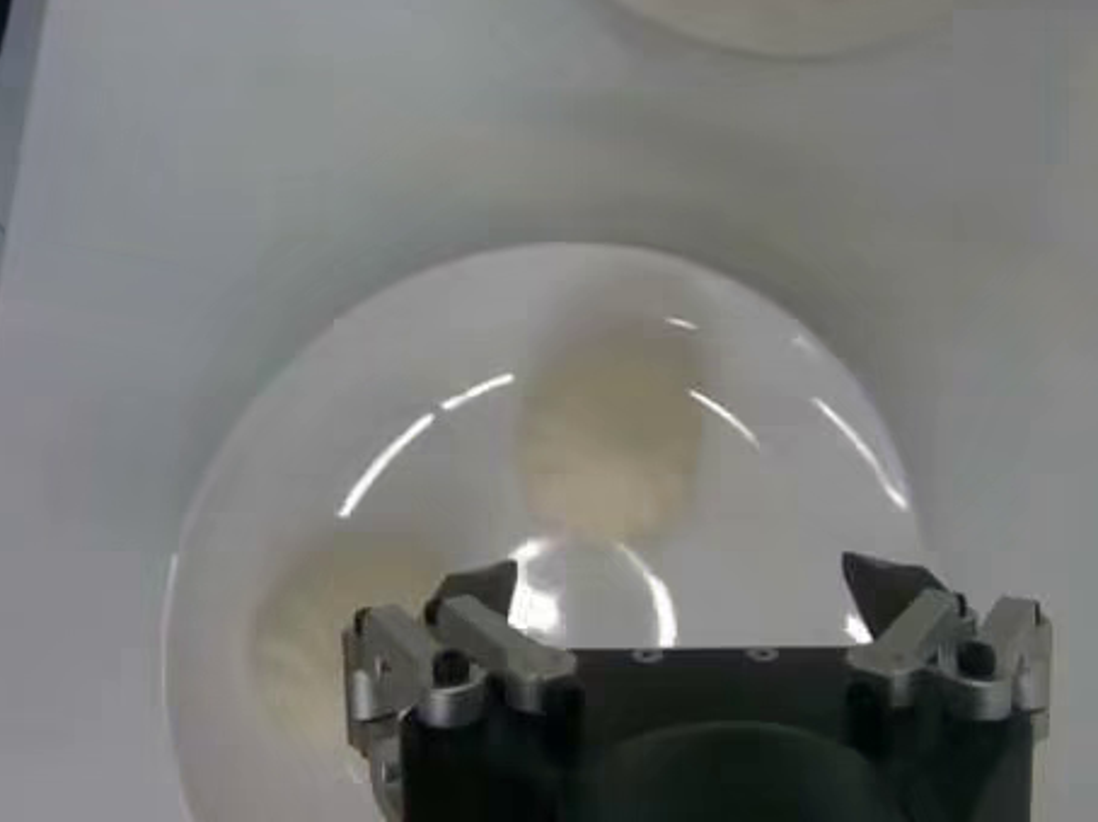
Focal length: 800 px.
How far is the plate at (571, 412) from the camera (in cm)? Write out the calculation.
Actual size ≈ 28.3 cm
Edges: (165, 632), (852, 377)
Apparent size = √((852 - 165)² + (632 - 377)²) = 733 px
Distance = focal length · actual size / apparent size = 800 · 28.3 / 733 = 30.9 cm
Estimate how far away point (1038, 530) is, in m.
0.399
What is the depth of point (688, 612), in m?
0.351
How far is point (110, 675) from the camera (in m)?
0.302
